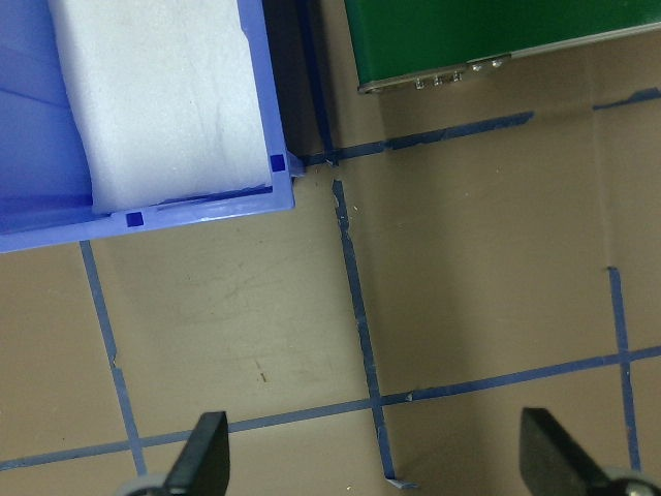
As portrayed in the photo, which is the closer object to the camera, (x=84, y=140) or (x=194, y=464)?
(x=194, y=464)

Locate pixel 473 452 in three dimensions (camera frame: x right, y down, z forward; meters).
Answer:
(0.138, 0.198, 0.470)

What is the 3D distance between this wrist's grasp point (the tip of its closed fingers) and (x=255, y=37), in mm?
232

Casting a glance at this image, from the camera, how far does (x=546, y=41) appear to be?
349mm

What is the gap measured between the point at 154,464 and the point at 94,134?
319mm

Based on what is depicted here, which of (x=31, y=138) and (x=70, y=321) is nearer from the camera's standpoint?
(x=31, y=138)

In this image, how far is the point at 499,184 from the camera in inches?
17.10

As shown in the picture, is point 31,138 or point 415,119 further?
point 415,119

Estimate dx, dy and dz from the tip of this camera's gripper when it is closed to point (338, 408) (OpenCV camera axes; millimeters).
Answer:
(-8, 96, 304)

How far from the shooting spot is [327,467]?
473 mm

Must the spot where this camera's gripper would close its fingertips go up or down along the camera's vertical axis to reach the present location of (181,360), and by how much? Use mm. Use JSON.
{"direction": "down", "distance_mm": 48}

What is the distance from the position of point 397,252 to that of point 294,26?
0.22 metres

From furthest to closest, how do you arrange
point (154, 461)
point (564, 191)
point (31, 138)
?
point (154, 461), point (564, 191), point (31, 138)

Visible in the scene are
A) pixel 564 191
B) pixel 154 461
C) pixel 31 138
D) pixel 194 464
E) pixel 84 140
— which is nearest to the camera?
pixel 194 464

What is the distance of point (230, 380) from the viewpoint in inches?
18.17

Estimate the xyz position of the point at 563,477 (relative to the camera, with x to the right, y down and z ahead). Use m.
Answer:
(0.056, 0.056, 0.117)

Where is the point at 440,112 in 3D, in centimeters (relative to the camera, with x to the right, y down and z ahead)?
(9.5, -12.3, 42.6)

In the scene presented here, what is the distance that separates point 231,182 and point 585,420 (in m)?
0.40

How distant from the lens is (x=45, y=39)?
0.38m

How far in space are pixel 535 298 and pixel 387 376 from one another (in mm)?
157

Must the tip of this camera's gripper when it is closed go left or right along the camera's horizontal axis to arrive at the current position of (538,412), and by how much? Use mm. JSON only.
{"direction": "right", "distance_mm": 47}

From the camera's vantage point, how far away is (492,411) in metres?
0.46

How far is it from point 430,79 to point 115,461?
459mm

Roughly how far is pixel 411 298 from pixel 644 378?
24.0cm

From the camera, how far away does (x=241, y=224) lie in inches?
17.35

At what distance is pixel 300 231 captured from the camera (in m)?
0.44

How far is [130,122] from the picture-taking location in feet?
1.31
